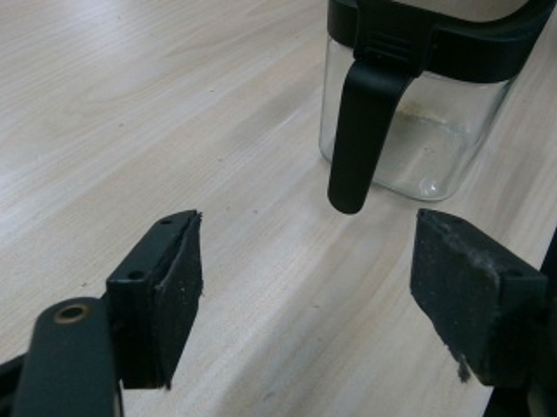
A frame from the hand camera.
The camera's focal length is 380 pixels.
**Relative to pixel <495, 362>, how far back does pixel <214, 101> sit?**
16.5 centimeters.

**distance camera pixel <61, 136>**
21.7 centimeters.

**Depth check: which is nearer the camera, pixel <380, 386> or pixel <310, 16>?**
Pixel <380, 386>.

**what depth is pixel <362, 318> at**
14.7 centimeters.

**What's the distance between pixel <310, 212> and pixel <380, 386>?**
8.0 centimeters.

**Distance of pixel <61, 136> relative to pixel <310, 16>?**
21.7 centimeters.

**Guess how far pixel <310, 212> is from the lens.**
18.0 centimeters.

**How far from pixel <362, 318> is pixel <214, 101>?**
16.0 centimeters.

